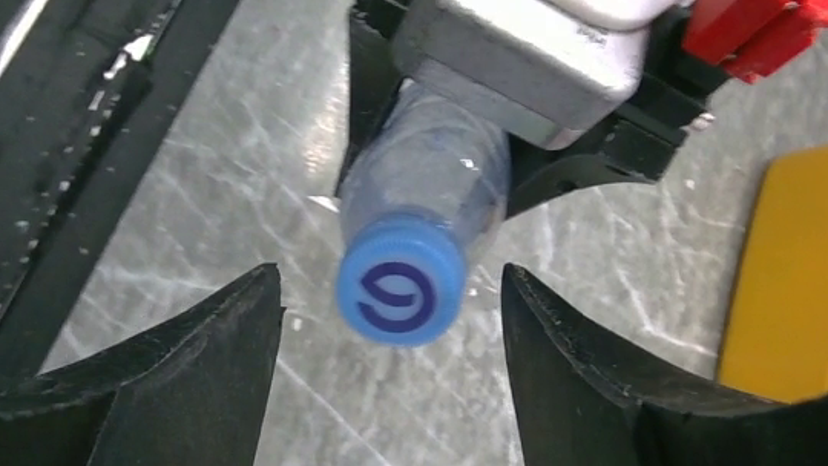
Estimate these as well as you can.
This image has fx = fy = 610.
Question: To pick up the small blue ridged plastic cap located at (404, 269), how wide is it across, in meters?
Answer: 0.029 meters.

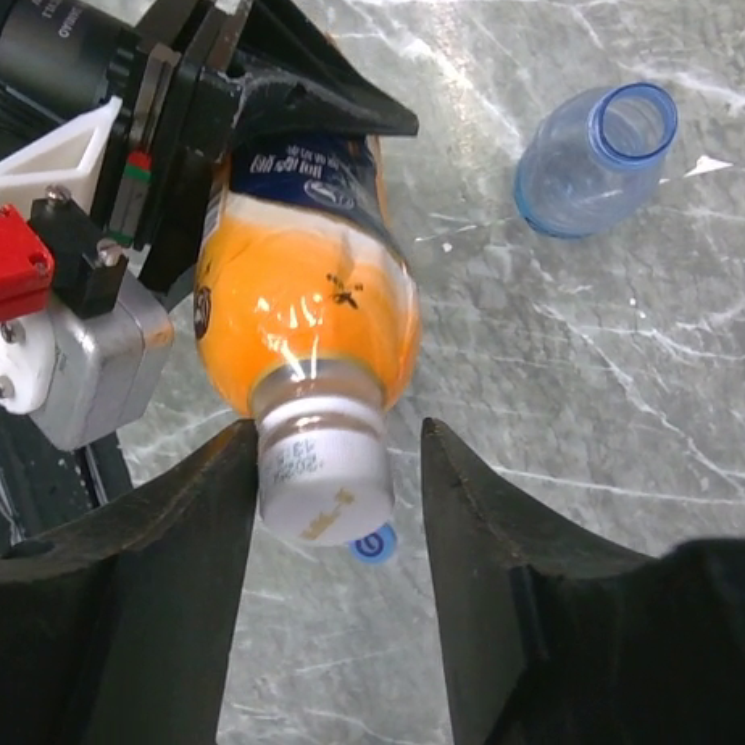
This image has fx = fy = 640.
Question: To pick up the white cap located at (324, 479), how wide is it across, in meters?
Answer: 0.028 meters.

